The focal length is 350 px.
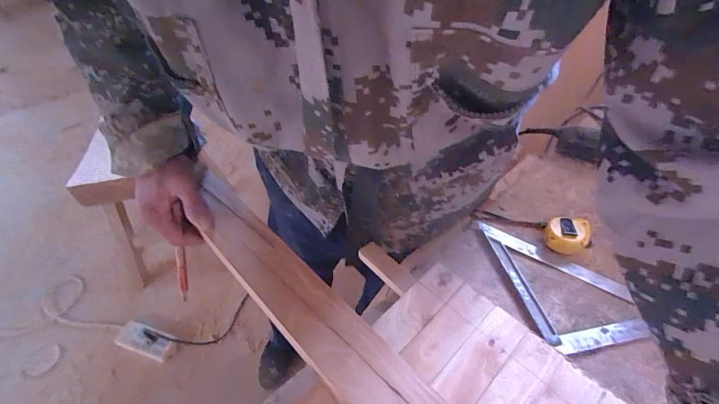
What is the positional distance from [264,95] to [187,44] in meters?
0.05

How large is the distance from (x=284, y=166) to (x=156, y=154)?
17.2 cm

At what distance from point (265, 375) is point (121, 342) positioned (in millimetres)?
490

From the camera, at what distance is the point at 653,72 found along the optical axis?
0.18 meters

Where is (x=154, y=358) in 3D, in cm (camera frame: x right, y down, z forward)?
(-62.2, 47.5, 106.0)

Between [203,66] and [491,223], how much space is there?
1.593 ft

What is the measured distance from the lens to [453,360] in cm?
34.7

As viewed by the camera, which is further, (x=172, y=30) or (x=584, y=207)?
(x=584, y=207)

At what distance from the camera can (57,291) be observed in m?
1.26

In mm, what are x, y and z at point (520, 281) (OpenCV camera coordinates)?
(225, 111, 489)

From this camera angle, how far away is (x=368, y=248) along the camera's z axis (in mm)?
513

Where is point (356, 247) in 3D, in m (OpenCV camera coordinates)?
(-0.005, 0.068, 0.519)

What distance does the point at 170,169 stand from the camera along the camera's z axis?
15.64 inches

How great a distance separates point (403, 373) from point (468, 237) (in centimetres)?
29.9

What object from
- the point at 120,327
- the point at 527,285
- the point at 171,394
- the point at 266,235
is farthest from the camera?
the point at 120,327

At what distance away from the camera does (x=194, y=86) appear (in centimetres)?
23.1

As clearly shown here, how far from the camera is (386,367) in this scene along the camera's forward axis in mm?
309

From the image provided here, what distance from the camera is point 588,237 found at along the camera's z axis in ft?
1.69

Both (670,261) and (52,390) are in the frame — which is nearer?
(670,261)

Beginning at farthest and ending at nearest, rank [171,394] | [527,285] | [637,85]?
[171,394] > [527,285] > [637,85]

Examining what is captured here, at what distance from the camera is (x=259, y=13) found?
0.20m

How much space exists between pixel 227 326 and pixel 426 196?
0.94 m

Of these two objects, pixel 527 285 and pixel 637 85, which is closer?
pixel 637 85
